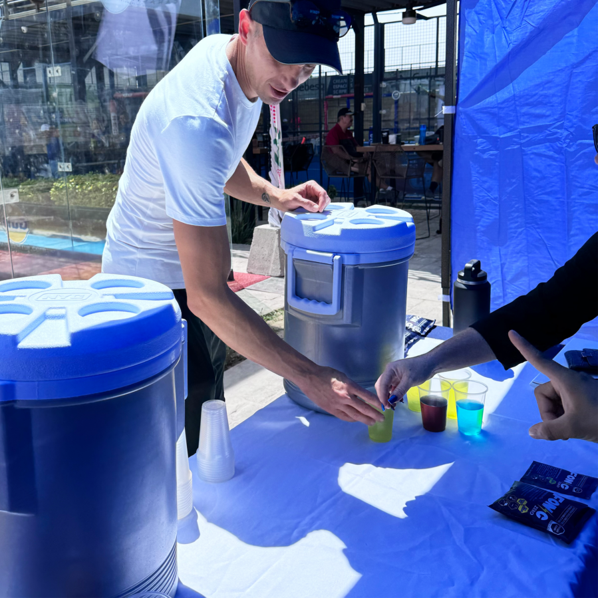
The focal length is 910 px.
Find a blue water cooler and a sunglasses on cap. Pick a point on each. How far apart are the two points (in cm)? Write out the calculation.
Blue water cooler: pixel (346, 289), depth ≈ 203.1 cm
Sunglasses on cap: pixel (314, 17), depth ≈ 194.8 cm
Gap in the image plane ≈ 59.0 cm
Depth gap = 203.1 − 194.8 = 8.3 cm
Straight-line distance = √(gap in the image plane² + depth gap²) = √(59.0² + 8.3²) = 59.6 cm
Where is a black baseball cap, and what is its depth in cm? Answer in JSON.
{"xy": [283, 14], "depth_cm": 194.7}
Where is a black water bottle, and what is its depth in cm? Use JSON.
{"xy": [471, 296], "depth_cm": 251.9}
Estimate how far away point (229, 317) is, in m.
1.922
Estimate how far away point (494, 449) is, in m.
1.921
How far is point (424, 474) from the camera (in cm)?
183.9
